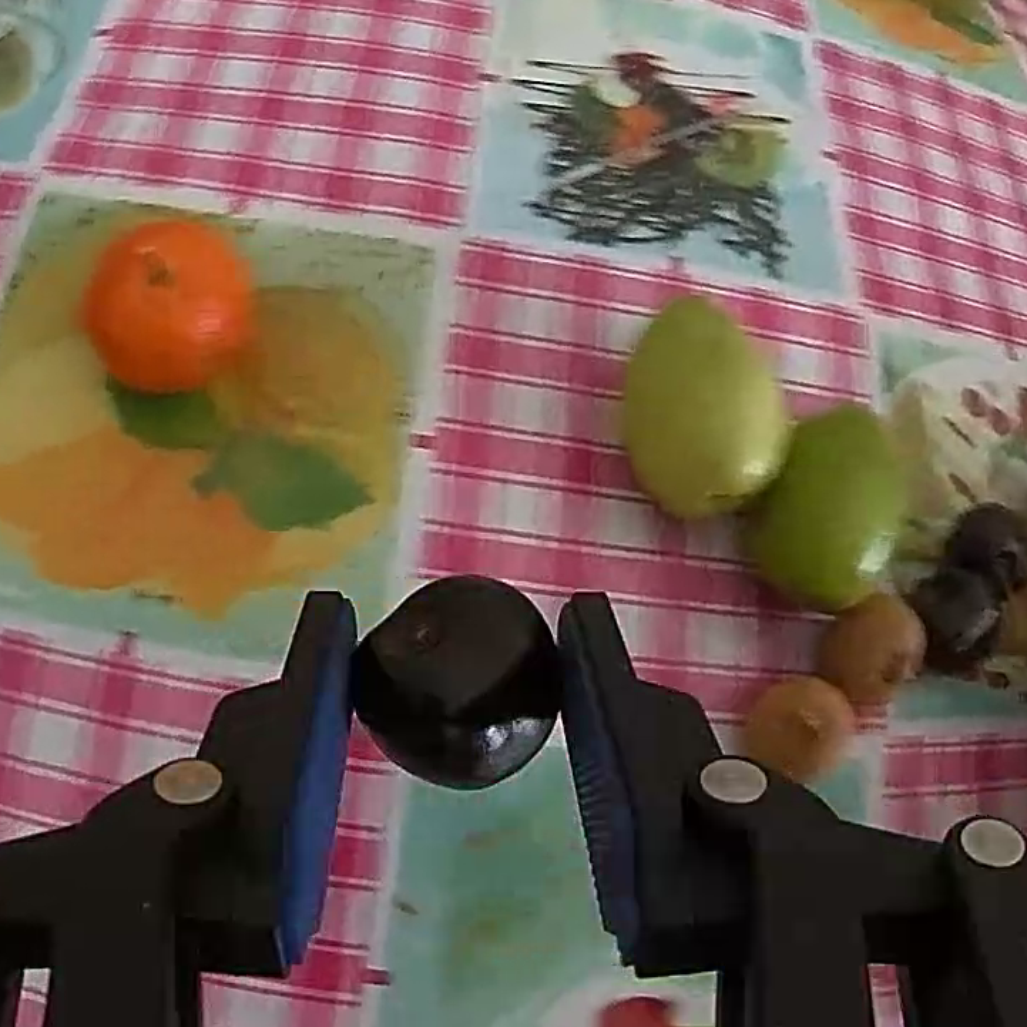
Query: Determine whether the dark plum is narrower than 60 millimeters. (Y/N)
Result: Y
